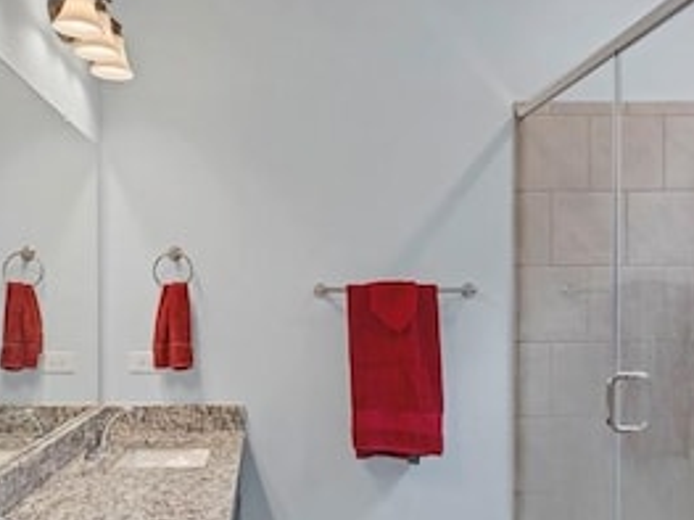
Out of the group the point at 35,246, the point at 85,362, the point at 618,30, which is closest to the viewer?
the point at 35,246

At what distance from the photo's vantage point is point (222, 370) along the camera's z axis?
3197 millimetres

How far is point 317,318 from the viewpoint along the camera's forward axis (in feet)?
10.7

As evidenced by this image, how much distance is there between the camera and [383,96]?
131 inches

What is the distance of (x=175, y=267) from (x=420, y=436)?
3.63ft

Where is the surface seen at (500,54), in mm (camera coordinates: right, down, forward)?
(561, -766, 3367)

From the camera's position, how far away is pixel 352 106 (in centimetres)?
331

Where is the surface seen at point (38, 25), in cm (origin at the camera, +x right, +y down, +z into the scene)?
(-90, -67, 246)

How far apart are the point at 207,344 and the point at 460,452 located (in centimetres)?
105

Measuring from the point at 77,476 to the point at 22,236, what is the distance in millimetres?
695

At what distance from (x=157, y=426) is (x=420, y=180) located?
53.3 inches

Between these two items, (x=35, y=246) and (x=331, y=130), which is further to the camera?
(x=331, y=130)

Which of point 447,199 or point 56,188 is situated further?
point 447,199

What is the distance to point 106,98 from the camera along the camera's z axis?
322 cm

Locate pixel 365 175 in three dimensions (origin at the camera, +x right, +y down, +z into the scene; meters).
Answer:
(0.06, -0.31, 3.30)

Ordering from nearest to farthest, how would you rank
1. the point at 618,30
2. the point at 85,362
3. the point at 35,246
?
the point at 35,246, the point at 85,362, the point at 618,30

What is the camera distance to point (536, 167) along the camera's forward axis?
10.5 ft

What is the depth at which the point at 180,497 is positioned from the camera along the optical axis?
80.5 inches

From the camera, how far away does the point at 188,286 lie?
3.19 metres

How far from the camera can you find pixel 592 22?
11.2 feet

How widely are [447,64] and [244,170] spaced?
86cm

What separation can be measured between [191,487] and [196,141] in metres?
1.50
